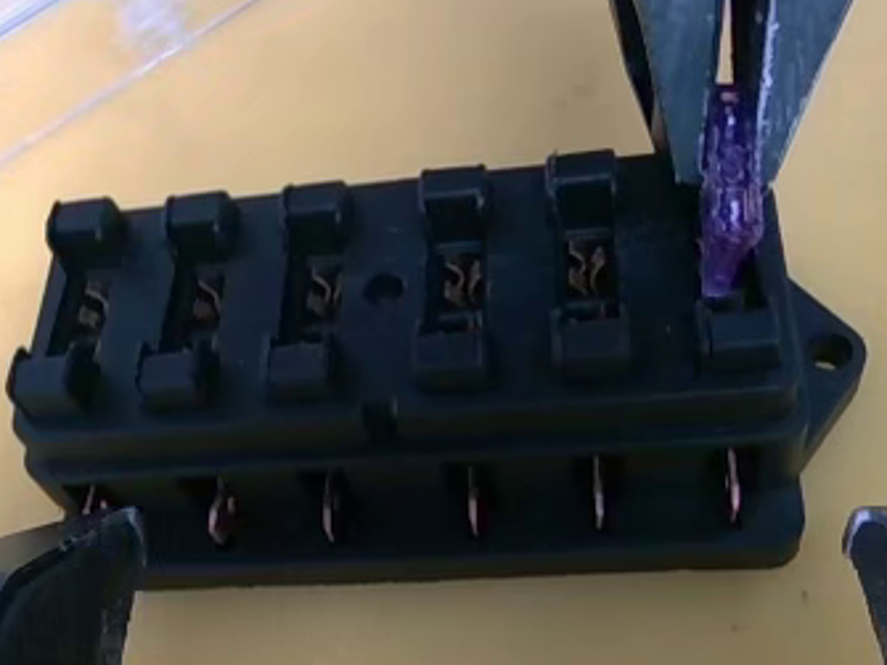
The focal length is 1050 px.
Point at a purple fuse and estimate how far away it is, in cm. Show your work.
Pixel: (729, 237)
Endpoints: (730, 88), (730, 290)
Size in the image = 290 - 88 = 202 px
Real size ≈ 2.2 cm
Distance from the camera = focal length × real size / size in the image = 1050 × 2.2 / 202 = 11.4 cm
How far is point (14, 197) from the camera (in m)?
0.19
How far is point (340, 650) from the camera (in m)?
0.14
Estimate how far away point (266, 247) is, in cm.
13.8
